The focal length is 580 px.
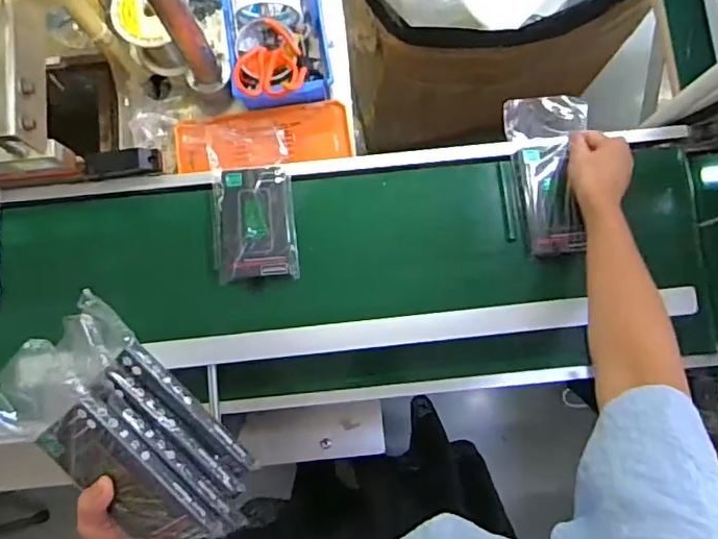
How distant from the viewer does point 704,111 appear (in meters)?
0.737

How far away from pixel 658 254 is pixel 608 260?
0.236m

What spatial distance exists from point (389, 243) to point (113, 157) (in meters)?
0.363

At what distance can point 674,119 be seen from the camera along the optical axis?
77.7cm

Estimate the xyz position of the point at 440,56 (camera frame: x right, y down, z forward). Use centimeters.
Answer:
(16.4, -42.8, 117.1)

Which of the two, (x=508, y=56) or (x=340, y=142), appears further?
(x=508, y=56)

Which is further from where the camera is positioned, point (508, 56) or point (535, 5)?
point (508, 56)

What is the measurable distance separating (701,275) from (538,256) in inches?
8.25

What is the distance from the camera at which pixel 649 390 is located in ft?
1.452

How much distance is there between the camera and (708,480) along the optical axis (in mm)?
350

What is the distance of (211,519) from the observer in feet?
1.421

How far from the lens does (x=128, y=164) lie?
718mm

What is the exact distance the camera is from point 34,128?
0.552 m

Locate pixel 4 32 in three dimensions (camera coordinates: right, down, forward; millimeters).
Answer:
(-326, -218, 537)

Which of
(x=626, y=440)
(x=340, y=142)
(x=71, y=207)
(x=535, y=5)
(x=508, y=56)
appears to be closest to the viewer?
(x=626, y=440)

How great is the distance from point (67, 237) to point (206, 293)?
185 mm

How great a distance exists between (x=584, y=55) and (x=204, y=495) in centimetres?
108.1

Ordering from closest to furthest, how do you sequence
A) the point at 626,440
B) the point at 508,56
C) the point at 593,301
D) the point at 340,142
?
the point at 626,440
the point at 593,301
the point at 340,142
the point at 508,56

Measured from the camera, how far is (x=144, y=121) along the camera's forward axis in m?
0.800

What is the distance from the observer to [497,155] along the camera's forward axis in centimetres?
71.1

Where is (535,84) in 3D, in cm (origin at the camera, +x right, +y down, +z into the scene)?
(34.7, -36.4, 114.6)

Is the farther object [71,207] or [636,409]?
[71,207]

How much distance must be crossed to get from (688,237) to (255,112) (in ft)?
1.928
